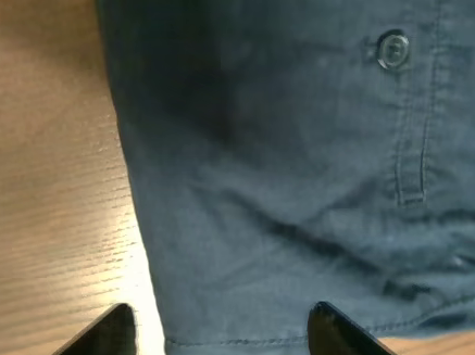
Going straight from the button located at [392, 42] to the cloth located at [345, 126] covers 46 mm.
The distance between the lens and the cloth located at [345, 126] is 183 mm.
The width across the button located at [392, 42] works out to 16 mm.
